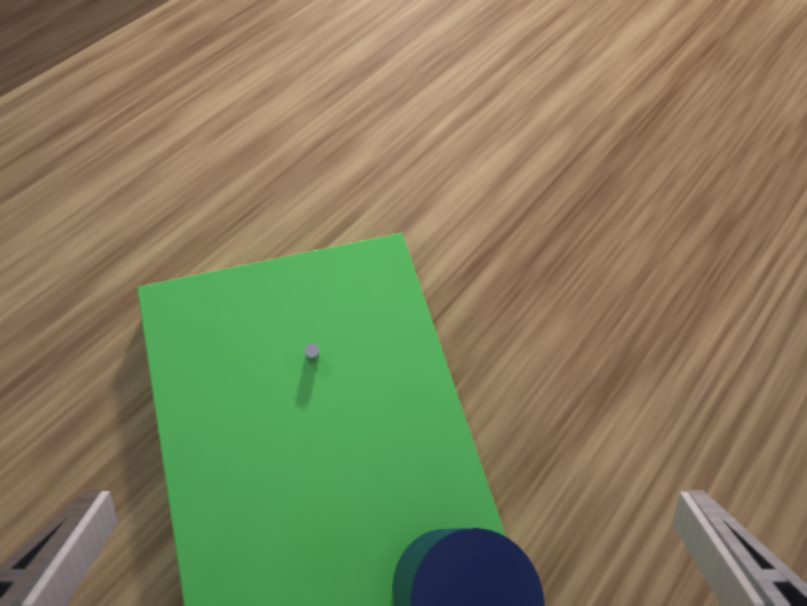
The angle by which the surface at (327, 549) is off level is 0°.
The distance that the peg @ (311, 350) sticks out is 0.008 meters.
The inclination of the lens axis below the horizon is 66°.
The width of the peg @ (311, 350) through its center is 0.005 meters.
